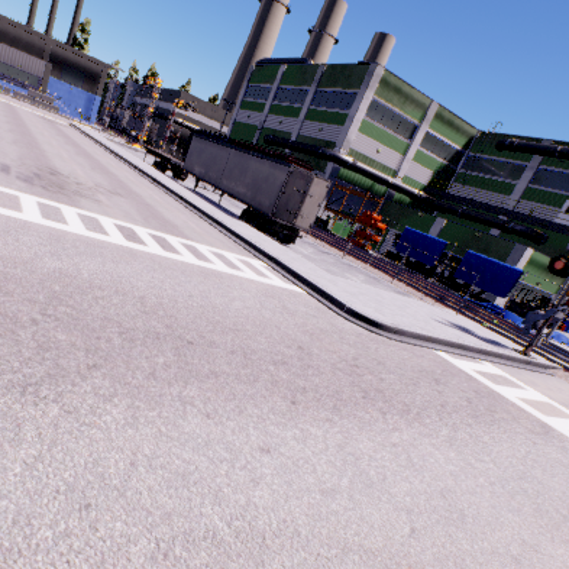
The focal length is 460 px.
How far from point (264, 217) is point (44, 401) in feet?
71.7

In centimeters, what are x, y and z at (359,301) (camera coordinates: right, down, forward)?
(232, 63, 1550)

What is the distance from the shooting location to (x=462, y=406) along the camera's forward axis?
999 centimetres

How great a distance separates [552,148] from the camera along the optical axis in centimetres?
4695

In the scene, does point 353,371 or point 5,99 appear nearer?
point 353,371

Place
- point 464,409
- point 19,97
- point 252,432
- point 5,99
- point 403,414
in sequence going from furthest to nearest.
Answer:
point 19,97 > point 5,99 > point 464,409 > point 403,414 > point 252,432

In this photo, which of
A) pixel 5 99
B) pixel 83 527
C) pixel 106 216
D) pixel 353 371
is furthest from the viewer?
pixel 5 99

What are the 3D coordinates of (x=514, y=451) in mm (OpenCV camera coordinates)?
(4003, 2993, 8655)

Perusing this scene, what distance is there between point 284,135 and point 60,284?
50.6 metres

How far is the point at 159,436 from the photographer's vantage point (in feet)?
14.5

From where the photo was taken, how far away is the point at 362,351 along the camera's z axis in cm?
1089

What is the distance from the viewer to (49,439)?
12.1ft

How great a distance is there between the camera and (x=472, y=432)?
8.67 metres

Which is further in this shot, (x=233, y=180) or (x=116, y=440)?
(x=233, y=180)

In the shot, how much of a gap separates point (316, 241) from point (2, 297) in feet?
88.3

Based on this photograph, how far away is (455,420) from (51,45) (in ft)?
305

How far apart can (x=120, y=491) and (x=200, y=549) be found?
792 mm

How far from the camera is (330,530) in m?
4.24

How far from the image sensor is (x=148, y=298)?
8.17 meters

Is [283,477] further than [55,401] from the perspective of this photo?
Yes

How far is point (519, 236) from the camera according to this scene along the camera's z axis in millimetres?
46771

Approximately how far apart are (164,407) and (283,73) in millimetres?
58629

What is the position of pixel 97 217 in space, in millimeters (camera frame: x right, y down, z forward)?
(-5378, -1892, 12853)
